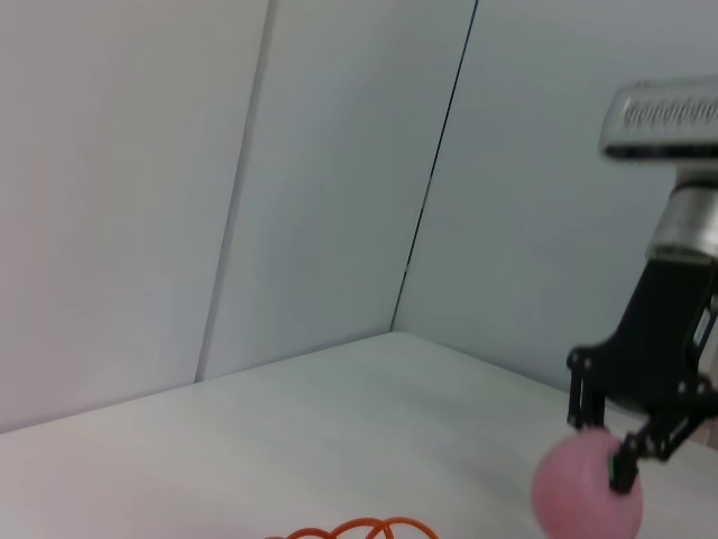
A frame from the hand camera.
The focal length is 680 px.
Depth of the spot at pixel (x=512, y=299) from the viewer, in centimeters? approx. 84.9 cm
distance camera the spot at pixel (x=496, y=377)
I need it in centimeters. approx. 82.1 cm
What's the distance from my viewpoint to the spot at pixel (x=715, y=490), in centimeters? approx. 64.1 cm
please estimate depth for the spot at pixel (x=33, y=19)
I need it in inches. approx. 15.1 in
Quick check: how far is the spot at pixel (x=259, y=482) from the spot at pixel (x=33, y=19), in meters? approx. 0.318 m
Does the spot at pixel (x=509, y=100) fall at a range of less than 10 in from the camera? no
